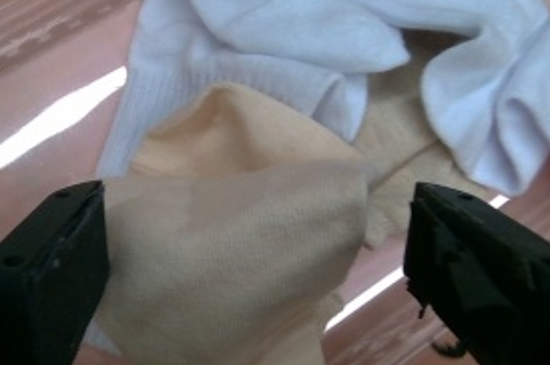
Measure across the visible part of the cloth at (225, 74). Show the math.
Actual span ≈ 8.5 cm
Opposite edges: (130, 48), (363, 112)
Apparent span = √((363 − 130)² + (112 − 48)²) = 242 px
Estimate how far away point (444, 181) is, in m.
0.152
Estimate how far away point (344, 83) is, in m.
0.126
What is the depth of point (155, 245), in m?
0.083
